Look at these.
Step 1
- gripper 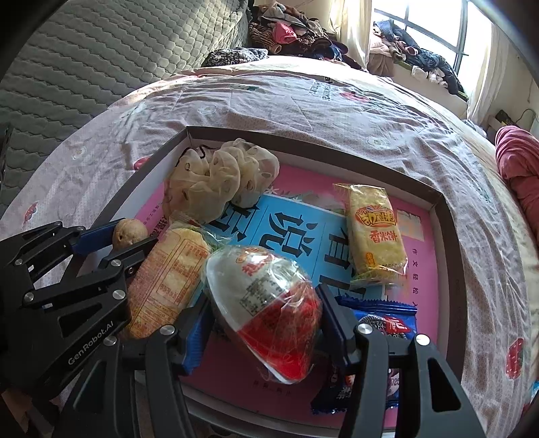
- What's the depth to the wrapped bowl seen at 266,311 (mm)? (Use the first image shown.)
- Around 81 mm.
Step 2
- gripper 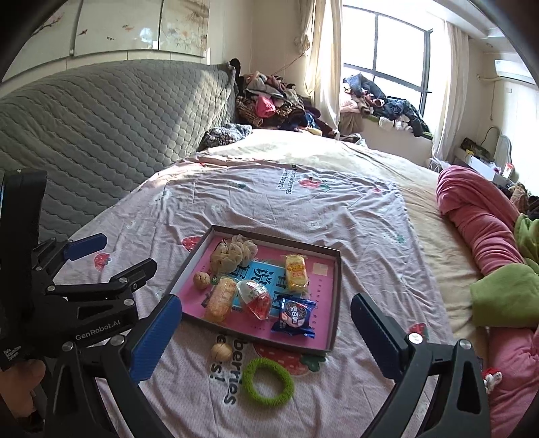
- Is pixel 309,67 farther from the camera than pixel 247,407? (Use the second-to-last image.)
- Yes
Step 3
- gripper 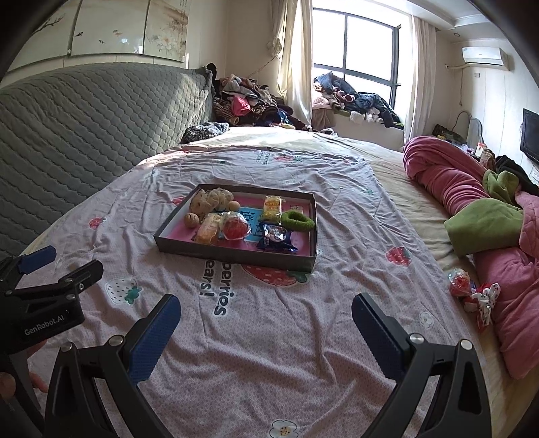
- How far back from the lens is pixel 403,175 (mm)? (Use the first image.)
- Depth: 172 mm.
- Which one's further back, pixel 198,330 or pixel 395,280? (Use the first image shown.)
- Looks like pixel 395,280.
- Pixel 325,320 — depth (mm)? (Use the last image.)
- The depth is 255 mm.
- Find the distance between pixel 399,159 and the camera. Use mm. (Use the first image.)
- Maybe 226 mm.
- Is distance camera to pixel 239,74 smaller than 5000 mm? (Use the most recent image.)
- Yes
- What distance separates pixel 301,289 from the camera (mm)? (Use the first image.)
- Approximately 88 mm.
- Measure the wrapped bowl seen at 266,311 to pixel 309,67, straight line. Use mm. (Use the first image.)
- Roughly 1001 mm in a straight line.
